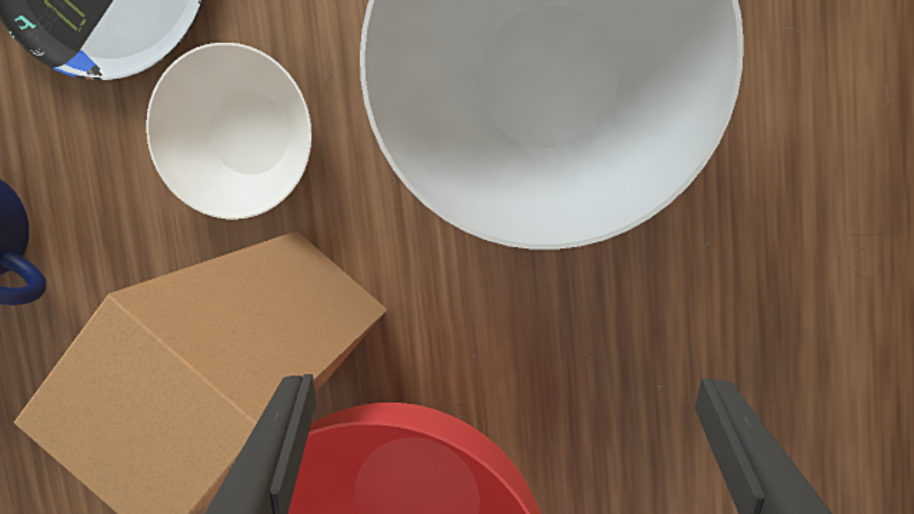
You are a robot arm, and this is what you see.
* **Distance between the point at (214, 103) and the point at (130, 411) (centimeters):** 21.9cm
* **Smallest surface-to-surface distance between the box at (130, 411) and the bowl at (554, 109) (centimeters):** 7.9cm
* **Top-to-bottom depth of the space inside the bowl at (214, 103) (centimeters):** 2.8cm
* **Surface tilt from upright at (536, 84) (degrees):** 90°
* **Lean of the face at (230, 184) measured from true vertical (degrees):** 48°
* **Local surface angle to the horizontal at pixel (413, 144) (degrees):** 70°
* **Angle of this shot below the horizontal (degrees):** 78°
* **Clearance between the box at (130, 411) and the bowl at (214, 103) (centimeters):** 1.5cm
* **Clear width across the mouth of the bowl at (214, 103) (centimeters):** 9.3cm
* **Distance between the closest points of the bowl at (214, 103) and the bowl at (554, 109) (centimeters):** 5.5cm
